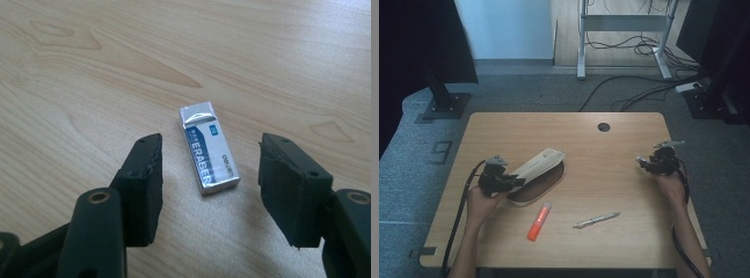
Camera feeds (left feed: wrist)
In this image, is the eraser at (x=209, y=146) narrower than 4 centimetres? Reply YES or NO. YES
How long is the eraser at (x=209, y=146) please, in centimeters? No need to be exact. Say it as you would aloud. four centimetres
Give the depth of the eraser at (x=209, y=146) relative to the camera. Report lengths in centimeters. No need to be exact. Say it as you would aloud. twelve centimetres
